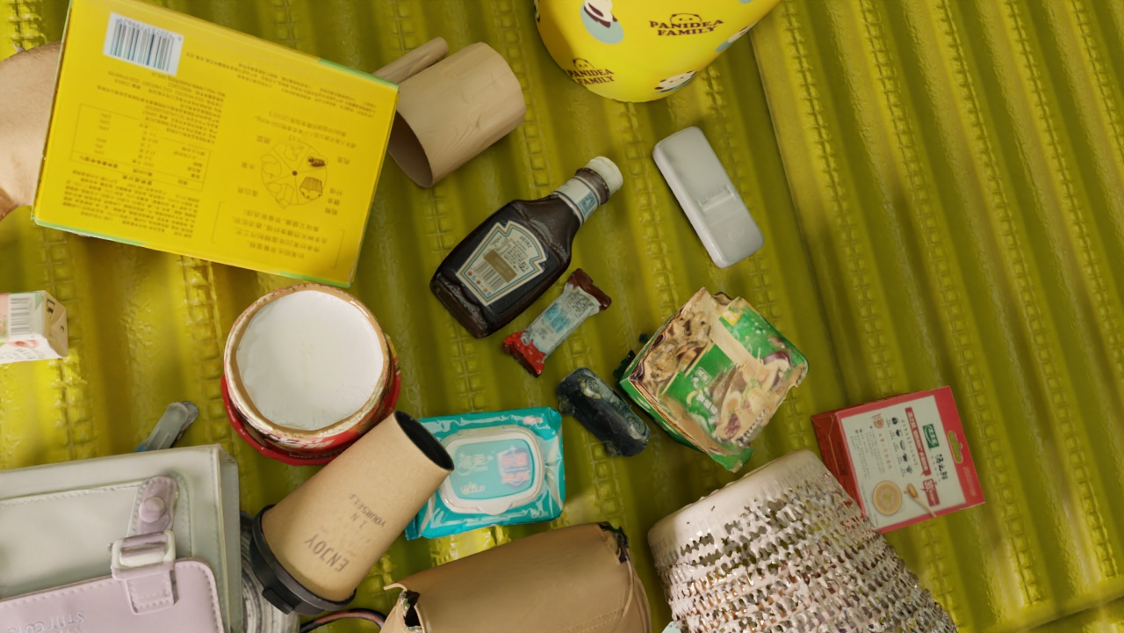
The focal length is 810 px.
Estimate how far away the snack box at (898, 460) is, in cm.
74.6
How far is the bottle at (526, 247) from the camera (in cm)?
69.7
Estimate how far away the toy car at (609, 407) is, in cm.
68.5
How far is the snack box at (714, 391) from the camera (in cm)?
67.8
